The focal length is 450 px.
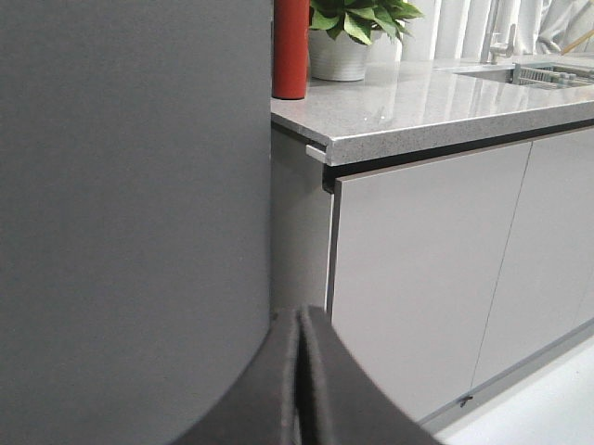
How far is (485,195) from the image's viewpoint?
89.1 cm

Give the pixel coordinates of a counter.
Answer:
(436,103)

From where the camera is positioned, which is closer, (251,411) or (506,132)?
(251,411)

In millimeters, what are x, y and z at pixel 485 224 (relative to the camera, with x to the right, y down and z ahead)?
(378, 24, 931)

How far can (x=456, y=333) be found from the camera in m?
1.031

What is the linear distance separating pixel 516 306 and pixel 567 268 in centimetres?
21.1

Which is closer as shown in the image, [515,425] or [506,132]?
[506,132]

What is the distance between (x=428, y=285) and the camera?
2.958 ft

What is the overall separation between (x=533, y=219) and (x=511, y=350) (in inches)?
16.08

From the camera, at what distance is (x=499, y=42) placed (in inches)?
62.24

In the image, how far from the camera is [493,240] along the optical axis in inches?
38.10

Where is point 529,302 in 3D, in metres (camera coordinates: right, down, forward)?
(0.587, 0.230, 1.175)

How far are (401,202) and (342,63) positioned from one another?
494 mm

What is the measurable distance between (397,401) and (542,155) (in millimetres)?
607

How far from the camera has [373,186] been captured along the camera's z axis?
0.708 m

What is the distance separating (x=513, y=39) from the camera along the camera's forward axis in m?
1.579

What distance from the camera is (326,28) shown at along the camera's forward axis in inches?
38.20
